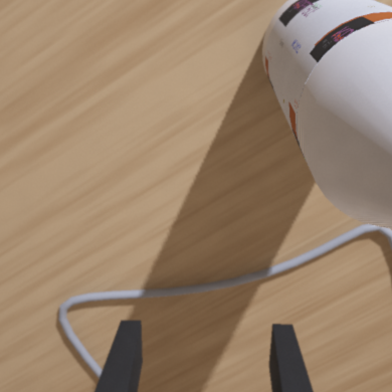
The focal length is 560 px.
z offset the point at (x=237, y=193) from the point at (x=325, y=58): 6 inches
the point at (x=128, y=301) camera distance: 14 inches
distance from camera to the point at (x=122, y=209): 13 inches
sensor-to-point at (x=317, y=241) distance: 13 inches
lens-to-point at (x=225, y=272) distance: 14 inches
